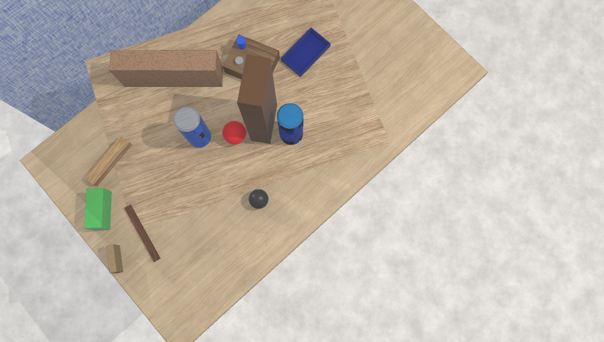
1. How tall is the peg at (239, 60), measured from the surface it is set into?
Around 1.0 centimeters
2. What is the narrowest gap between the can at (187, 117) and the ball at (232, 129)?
Around 2.8 centimeters
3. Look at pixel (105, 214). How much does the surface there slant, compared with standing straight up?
Around 1 degree
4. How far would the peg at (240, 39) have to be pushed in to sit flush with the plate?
Around 2.7 centimeters
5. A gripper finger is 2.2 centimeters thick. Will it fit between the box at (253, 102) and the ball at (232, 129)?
No
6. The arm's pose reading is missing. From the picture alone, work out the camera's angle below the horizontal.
Around 78 degrees
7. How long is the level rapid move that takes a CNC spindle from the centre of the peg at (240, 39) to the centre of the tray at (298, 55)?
Around 14.4 centimeters
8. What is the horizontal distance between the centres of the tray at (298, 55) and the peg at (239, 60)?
Around 15.3 centimeters
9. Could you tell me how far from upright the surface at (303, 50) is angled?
Around 90 degrees
